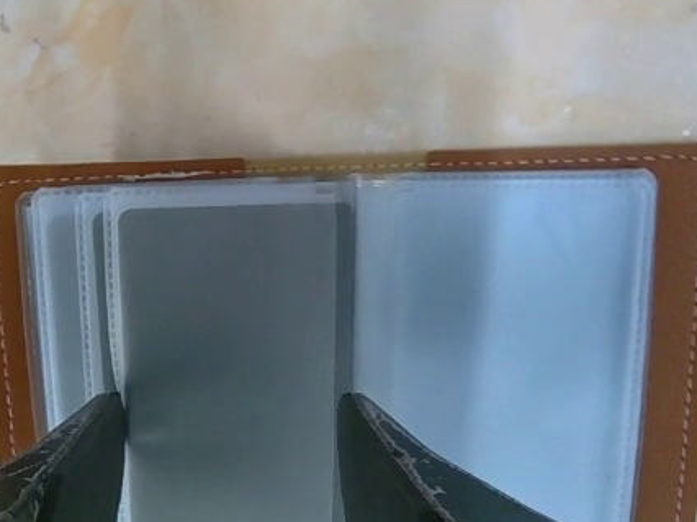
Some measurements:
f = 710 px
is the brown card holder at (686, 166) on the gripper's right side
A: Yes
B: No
A

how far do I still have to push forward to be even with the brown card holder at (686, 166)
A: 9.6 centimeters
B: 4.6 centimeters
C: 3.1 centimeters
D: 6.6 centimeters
C

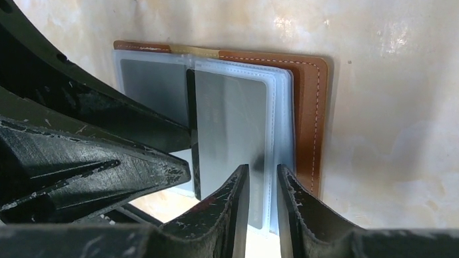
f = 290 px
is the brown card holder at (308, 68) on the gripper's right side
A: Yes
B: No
A

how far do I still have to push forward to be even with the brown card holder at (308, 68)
2.4 centimeters

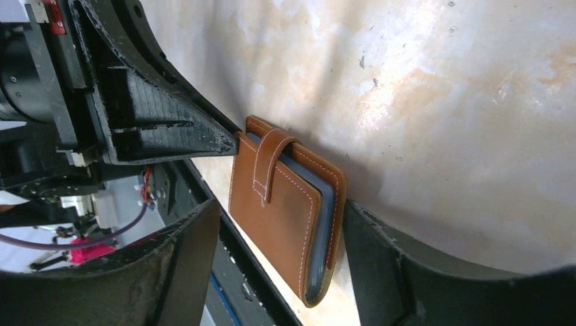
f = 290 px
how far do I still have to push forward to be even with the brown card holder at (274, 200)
1.3 centimeters

